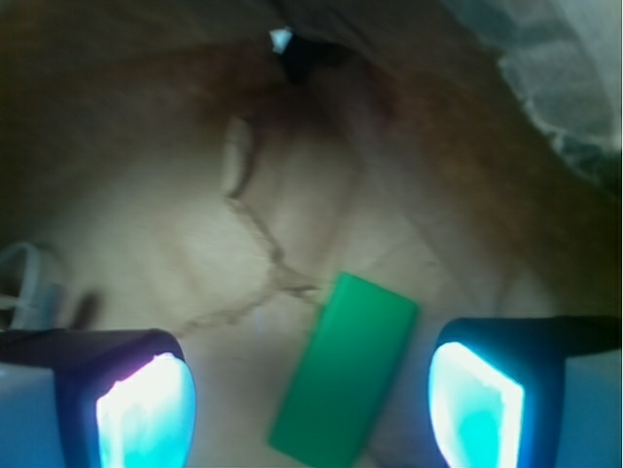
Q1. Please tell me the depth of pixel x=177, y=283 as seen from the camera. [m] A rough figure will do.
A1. approximately 0.13 meters

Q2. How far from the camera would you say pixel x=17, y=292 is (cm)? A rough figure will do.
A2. approximately 13 centimeters

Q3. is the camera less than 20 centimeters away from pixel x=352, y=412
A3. yes

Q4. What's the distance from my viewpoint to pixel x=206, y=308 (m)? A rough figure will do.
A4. approximately 0.12 meters

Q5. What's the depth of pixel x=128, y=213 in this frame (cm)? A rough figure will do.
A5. approximately 13 centimeters

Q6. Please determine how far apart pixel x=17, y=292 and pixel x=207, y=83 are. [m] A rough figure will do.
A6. approximately 0.12 meters

